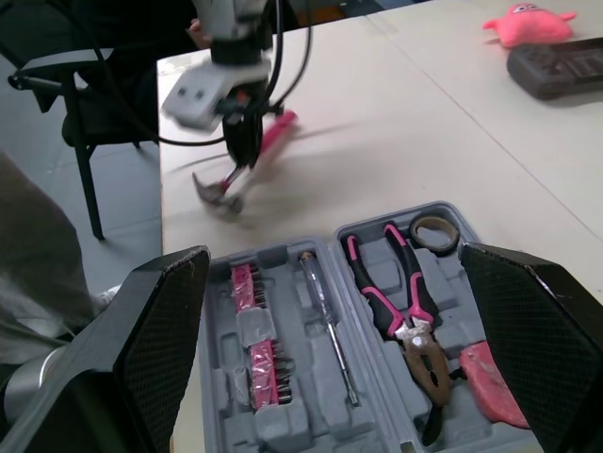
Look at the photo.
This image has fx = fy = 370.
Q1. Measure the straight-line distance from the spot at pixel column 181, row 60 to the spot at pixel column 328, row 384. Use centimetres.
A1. Roughly 60.9 centimetres.

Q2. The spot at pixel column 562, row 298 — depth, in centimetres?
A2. It's about 6.6 centimetres away.

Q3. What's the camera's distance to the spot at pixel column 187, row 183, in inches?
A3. Looks like 17.0 inches.

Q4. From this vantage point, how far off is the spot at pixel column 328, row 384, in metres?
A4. Roughly 0.259 metres from the viewpoint.

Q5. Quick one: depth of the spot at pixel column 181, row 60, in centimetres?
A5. The spot at pixel column 181, row 60 sits about 64.8 centimetres away.

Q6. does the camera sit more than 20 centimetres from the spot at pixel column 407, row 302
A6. Yes

